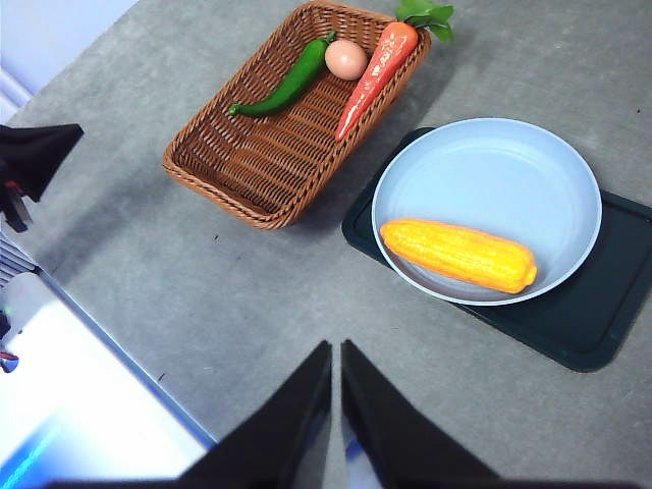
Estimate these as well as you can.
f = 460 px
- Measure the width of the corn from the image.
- 4 cm
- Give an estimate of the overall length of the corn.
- 14 cm
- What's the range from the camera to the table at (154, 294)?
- 51 cm
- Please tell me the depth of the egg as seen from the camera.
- 54 cm
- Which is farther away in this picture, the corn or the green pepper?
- the green pepper
